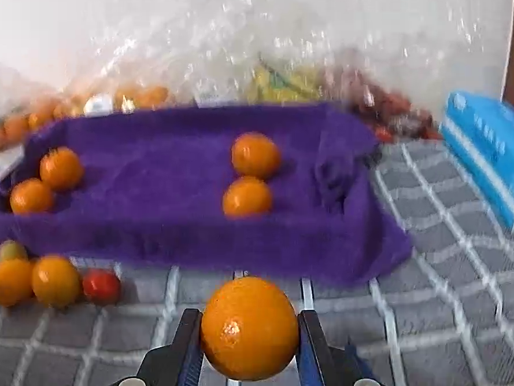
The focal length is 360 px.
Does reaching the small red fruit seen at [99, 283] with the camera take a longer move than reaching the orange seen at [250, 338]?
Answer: yes
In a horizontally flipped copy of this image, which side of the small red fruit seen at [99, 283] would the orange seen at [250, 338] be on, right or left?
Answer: left
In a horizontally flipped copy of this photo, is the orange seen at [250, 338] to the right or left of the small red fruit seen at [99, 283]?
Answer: left
